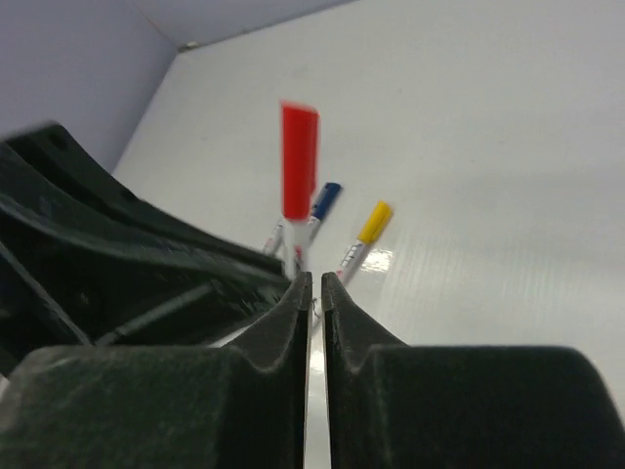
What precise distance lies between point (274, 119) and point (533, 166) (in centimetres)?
32.2

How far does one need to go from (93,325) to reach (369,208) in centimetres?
26.6

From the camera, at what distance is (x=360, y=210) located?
1.209ft

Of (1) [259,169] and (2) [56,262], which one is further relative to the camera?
(1) [259,169]

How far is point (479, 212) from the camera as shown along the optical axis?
0.306m

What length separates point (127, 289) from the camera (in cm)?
14.4

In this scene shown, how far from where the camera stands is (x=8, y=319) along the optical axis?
0.132 metres

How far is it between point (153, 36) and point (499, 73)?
68.9 cm

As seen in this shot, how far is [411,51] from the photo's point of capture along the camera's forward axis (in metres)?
0.425

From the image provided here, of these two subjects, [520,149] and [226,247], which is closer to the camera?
[226,247]

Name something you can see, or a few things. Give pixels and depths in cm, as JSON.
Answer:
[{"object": "yellow-capped pen", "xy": [373, 223], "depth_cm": 34.4}, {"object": "red-capped pen", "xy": [300, 161], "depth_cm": 12.8}, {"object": "blue-capped pen", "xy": [324, 200], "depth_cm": 38.6}]

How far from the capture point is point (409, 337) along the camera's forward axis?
0.294 m

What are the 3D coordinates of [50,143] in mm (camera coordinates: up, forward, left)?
(36, 140, 99)

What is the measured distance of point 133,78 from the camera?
0.736 m

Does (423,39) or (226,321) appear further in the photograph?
(423,39)

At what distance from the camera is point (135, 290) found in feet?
0.475

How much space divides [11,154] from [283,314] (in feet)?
0.351

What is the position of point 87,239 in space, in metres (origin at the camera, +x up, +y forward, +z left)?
(0.000, 0.132, 0.080)
